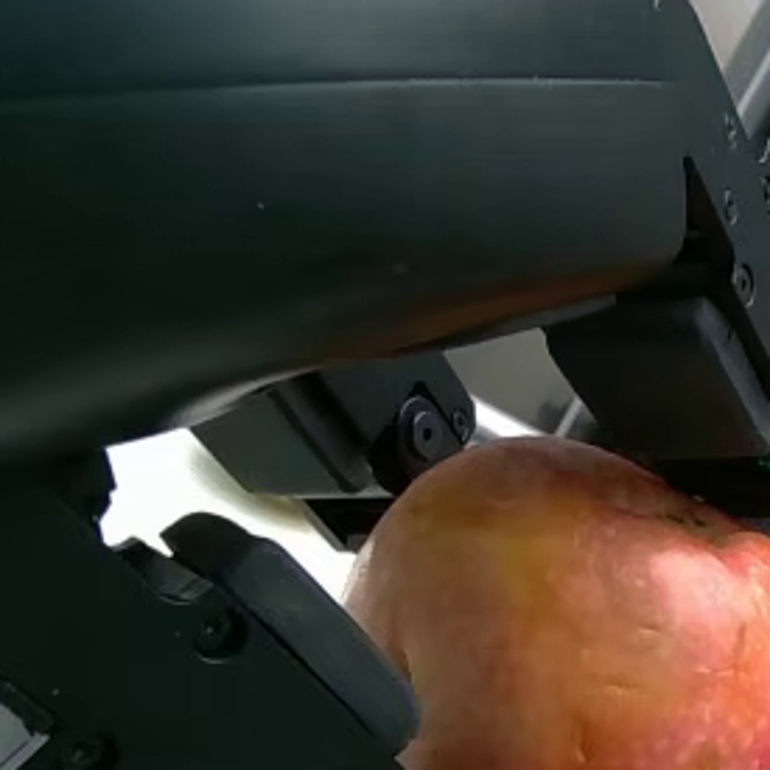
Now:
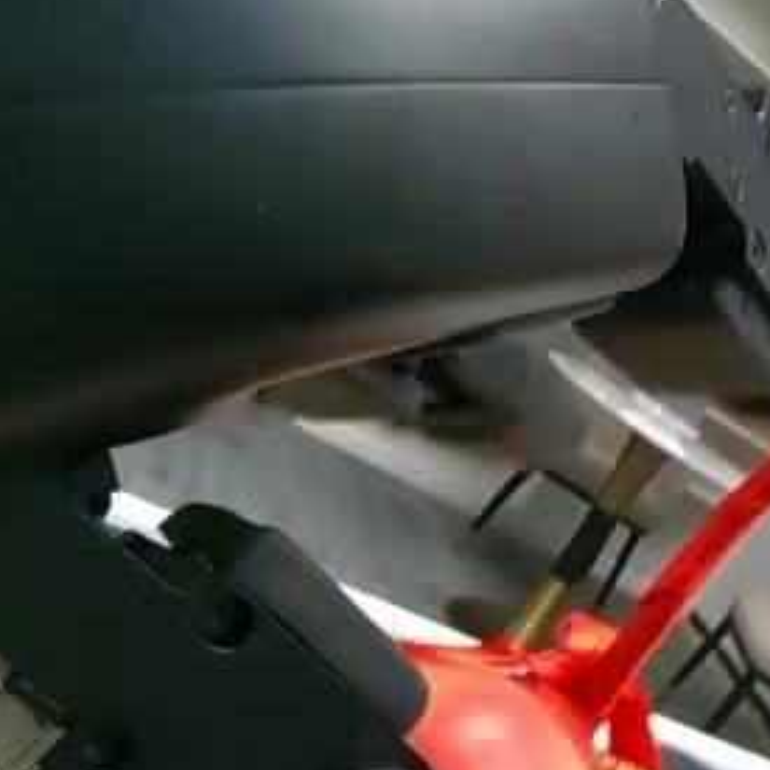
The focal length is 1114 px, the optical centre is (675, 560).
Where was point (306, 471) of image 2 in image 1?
hidden
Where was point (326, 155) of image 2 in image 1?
on the gripper
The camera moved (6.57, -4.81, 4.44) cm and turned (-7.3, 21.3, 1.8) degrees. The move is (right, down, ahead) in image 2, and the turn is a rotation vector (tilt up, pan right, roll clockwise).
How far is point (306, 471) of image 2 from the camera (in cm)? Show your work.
Same point in image 1: hidden, so can't triangulate
Depth by eye ≈ 302.0 cm
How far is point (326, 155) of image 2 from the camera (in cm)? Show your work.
Same point in image 1: it moves with the camera, so can't triangulate
Depth by eye ≈ 6.2 cm
